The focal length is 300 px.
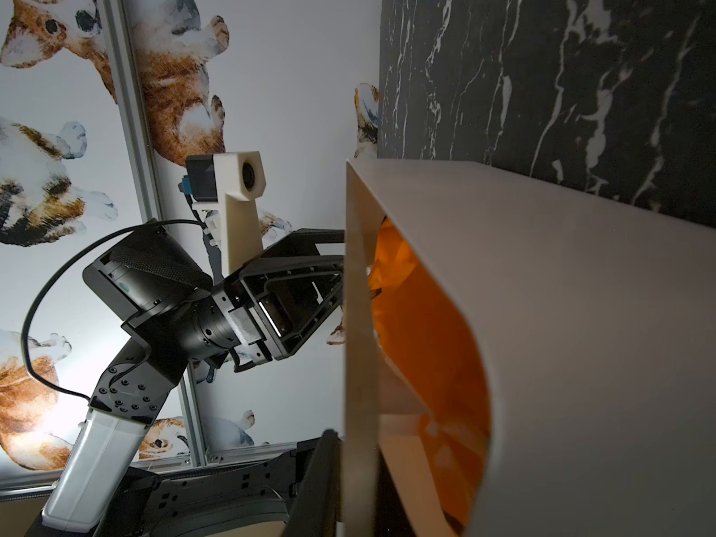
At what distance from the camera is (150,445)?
69.9cm

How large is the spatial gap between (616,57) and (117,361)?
0.405 m

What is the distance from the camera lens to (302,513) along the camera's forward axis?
2.40 inches

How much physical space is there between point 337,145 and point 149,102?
1.078 ft

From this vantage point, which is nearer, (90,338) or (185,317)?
(185,317)

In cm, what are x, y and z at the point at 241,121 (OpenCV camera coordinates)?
(-21.1, -24.7, 53.8)

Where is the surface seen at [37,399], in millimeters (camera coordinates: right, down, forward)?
(-698, 265, 625)

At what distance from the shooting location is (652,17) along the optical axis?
11.3 centimetres

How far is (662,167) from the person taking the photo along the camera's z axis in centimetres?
11.1

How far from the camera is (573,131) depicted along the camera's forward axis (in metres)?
0.145

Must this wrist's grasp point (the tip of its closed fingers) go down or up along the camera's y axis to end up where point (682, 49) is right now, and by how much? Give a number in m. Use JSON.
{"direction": "up", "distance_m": 0.120}

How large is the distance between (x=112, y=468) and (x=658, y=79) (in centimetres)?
49.2

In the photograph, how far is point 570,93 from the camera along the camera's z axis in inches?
5.75

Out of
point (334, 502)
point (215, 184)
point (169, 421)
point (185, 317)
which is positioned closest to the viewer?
point (334, 502)

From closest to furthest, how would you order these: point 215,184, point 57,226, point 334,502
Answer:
point 334,502, point 215,184, point 57,226

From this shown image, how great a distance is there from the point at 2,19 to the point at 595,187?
0.795 metres

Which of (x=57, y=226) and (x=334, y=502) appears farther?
(x=57, y=226)

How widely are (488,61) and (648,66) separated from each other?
0.371 ft

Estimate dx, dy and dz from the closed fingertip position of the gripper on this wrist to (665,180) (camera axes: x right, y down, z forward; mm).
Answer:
(111, -81, 15)

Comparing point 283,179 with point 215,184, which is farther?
point 283,179

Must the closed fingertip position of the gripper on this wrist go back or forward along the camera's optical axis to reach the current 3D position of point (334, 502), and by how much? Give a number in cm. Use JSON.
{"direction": "back", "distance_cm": 2.5}

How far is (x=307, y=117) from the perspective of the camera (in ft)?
1.822

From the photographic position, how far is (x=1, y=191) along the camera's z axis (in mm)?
508

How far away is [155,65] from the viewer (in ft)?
1.620

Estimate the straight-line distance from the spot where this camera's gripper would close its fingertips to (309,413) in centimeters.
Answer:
71.7

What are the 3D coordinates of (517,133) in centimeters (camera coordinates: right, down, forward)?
(9.4, -7.4, 18.2)

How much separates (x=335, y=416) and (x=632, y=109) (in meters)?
0.774
